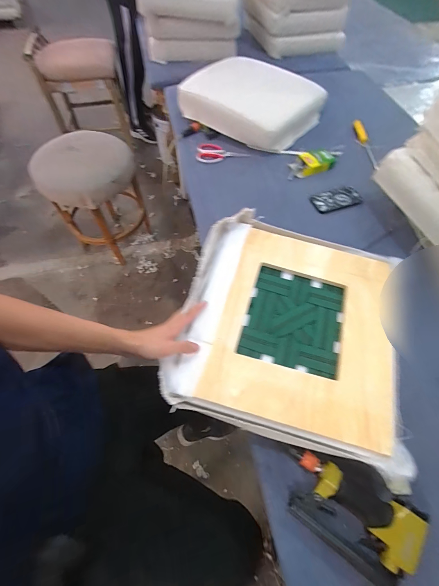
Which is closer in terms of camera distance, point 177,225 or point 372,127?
point 372,127

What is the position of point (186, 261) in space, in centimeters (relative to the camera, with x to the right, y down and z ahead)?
(-20.6, -19.6, 166.1)

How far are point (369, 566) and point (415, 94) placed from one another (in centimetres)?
220.7

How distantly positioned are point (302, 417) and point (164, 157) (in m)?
2.222

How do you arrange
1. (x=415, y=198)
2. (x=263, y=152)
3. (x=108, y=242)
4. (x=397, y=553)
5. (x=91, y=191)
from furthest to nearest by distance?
(x=108, y=242), (x=91, y=191), (x=263, y=152), (x=415, y=198), (x=397, y=553)

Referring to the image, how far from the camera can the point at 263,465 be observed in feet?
1.674

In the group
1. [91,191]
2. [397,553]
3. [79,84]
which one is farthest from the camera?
[79,84]

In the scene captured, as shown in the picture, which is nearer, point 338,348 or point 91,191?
point 338,348

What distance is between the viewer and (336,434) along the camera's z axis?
0.467 m

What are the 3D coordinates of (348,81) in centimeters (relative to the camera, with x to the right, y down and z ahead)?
(62.6, -102.5, 129.2)

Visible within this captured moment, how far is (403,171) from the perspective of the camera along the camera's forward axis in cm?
72.9

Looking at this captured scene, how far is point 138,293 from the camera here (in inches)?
60.50

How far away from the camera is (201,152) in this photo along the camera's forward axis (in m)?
1.001

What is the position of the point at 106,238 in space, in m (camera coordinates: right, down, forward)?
(-0.644, -0.309, 1.513)

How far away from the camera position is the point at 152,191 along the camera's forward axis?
2035mm

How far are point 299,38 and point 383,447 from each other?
181.7 centimetres

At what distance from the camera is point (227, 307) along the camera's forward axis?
1.897ft

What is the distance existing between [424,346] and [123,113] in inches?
108.11

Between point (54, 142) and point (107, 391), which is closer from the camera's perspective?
point (107, 391)

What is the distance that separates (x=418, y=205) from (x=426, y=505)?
26.71 inches

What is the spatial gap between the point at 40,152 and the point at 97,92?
0.901 m

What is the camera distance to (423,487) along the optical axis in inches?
20.28

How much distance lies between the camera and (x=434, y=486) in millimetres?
519
